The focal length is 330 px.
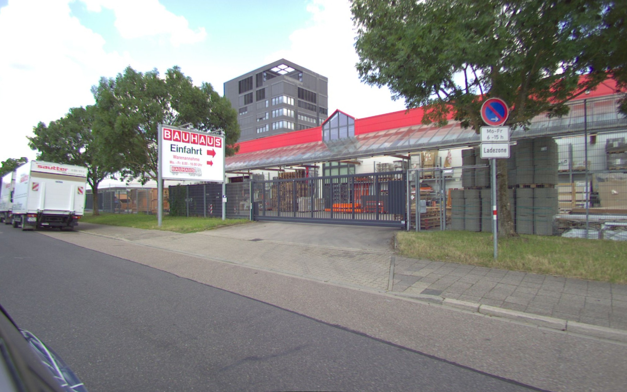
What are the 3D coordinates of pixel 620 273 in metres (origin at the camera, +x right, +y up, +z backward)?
(5.38, -1.31, -5.62)

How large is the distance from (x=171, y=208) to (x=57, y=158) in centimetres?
1182

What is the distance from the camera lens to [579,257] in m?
6.60

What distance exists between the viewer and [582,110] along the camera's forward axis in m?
9.77

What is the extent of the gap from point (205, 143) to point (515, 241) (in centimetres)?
1703

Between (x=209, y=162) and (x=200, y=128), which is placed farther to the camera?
(x=200, y=128)

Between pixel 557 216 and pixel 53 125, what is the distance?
37794 mm

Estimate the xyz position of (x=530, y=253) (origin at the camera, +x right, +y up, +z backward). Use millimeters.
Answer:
(4891, -1263, -7189)

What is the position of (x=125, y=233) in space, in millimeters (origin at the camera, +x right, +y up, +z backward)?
(-9570, -1962, -17026)

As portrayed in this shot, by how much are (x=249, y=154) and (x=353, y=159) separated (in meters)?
20.6

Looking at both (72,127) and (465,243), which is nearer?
(465,243)

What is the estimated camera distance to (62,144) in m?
27.7

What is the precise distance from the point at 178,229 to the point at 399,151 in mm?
15879

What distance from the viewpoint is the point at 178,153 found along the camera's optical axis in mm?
18677

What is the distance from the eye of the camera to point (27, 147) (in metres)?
28.3

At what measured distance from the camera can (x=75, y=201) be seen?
1841cm

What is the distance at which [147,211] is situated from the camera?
100ft

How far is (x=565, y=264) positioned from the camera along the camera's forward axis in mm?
6219

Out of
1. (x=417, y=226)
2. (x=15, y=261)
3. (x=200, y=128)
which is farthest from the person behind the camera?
(x=200, y=128)

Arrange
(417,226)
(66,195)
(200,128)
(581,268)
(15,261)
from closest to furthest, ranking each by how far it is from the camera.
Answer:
1. (581,268)
2. (15,261)
3. (417,226)
4. (66,195)
5. (200,128)

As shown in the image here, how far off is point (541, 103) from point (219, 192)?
744 inches

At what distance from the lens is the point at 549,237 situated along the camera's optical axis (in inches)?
362
